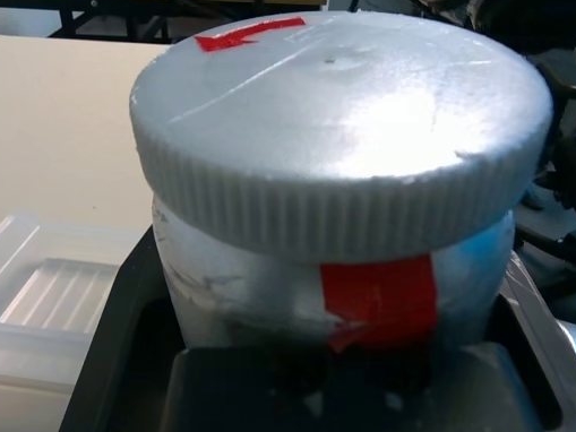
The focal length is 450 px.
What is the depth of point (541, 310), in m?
0.075
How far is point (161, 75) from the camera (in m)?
0.071
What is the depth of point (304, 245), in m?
0.054
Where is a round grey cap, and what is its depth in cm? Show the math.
Location: (343, 136)
Endpoints: (136, 137), (543, 137)
Size in the image = 543 − 136 = 407 px
Actual size ≈ 5.4 cm
Depth = focal length × actual size / size in the image = 450 × 5.4 / 407 = 6.0 cm
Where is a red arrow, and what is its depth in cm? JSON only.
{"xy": [234, 39], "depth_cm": 8.2}
